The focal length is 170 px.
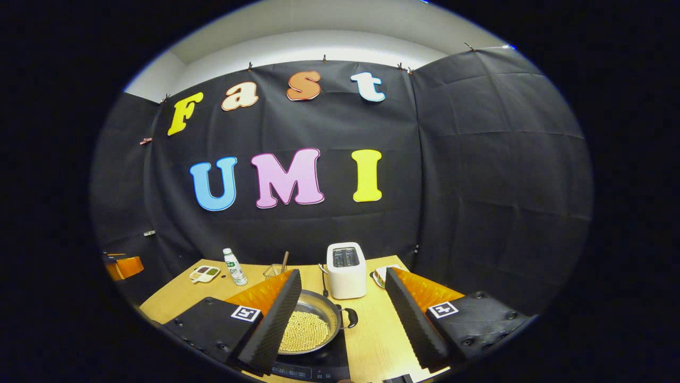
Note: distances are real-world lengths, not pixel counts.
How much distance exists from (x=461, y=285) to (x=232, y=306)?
39.41 inches

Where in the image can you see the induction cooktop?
[318, 367]

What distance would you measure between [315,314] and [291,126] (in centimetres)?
93.6

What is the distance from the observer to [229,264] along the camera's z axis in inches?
20.78

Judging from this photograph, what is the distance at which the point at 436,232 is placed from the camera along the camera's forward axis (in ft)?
2.738

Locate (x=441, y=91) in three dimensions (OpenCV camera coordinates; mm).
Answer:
(603, -708, 684)

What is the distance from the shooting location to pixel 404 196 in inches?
37.15

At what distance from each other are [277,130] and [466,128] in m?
0.990

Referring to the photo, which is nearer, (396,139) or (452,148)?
(452,148)

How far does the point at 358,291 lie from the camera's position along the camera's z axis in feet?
1.536

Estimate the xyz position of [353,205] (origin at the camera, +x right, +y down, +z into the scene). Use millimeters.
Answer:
(71, 56, 903)

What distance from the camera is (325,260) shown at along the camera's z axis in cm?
91.0

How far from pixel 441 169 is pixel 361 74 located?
33.94 inches

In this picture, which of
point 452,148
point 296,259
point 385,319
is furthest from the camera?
point 296,259

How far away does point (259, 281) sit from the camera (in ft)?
1.997

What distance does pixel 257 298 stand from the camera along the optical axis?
8.3 centimetres

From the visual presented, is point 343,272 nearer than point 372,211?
Yes

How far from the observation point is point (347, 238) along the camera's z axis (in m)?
0.916
